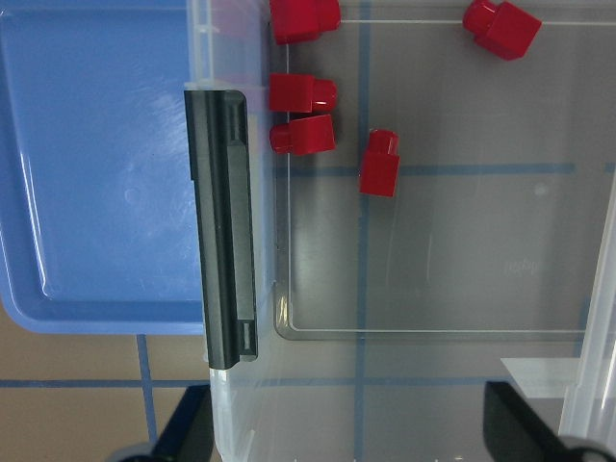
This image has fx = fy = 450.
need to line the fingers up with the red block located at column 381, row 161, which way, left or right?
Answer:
right
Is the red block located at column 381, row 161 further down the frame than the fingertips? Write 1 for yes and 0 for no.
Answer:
0
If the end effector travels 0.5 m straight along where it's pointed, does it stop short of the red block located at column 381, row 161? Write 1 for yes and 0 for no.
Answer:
0
